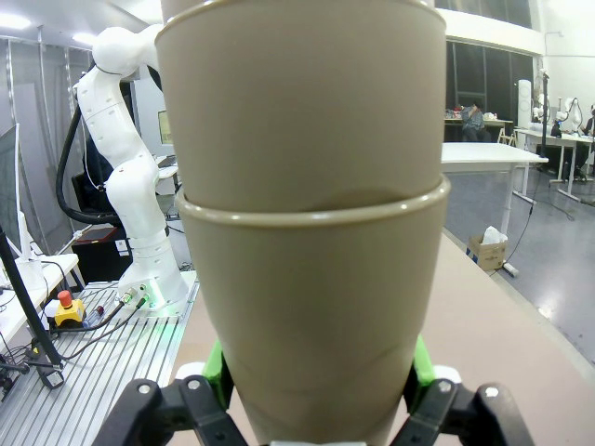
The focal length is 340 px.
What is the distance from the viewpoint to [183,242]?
261.0 centimetres

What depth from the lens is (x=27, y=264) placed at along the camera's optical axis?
751 mm

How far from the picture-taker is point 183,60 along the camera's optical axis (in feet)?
0.197

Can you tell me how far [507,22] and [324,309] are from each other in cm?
735.6

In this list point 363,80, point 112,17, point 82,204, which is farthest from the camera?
point 112,17

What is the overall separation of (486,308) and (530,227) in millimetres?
3084

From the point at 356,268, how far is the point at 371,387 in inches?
1.74

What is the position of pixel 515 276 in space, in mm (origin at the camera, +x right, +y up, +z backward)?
(1622, -302, -2091)

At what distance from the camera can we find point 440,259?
702 millimetres

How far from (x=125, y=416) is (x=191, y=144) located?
0.073 metres

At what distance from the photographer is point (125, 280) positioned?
2.763 ft

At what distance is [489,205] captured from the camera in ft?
11.367

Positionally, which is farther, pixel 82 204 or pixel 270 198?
pixel 82 204

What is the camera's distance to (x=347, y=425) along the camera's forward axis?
96 mm

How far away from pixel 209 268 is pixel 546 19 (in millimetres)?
7350

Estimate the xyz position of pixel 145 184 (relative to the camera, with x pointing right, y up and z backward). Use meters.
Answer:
(-0.357, 0.121, -0.721)

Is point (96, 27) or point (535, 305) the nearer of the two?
point (535, 305)

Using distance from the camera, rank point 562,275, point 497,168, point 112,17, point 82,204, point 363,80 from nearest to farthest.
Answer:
1. point 363,80
2. point 497,168
3. point 562,275
4. point 82,204
5. point 112,17

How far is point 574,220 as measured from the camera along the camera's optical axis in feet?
9.297

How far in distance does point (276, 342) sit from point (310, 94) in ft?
0.192

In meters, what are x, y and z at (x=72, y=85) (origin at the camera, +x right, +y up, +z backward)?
(-3.267, 2.199, -3.707)

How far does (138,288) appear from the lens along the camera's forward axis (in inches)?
32.32

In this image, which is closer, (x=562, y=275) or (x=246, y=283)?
(x=246, y=283)
